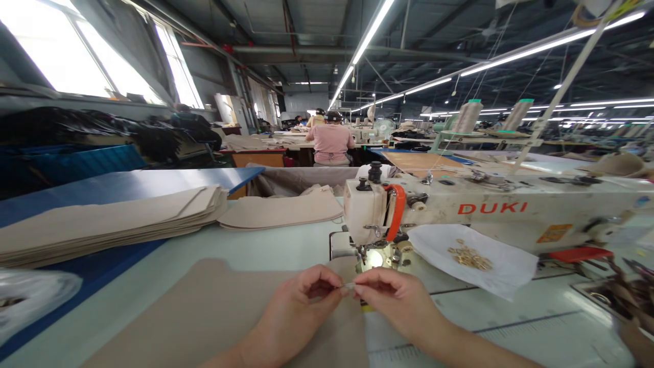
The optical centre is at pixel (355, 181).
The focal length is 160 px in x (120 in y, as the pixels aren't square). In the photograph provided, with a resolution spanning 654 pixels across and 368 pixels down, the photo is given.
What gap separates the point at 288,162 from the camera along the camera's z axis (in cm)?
169.1

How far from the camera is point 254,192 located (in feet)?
3.305

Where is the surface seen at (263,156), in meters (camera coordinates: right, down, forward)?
(-0.874, -0.310, 1.563)

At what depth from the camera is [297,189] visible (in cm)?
105.5

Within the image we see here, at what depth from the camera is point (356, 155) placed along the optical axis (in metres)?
2.173

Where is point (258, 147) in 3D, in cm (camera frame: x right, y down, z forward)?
(-96.5, -44.7, 163.7)

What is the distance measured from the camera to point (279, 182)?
104.2 centimetres

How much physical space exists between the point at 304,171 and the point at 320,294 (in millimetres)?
888

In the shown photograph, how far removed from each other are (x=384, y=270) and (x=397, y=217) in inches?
4.65

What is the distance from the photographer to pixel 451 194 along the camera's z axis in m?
0.218

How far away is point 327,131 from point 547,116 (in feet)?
4.398

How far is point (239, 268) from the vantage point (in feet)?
0.929

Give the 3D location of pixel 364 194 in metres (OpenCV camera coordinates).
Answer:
(0.011, 0.023, 0.205)

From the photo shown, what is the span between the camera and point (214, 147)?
10.650 ft

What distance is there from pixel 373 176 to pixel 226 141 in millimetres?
1847

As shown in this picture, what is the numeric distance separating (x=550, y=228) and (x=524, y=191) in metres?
0.125

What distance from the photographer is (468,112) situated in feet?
1.624
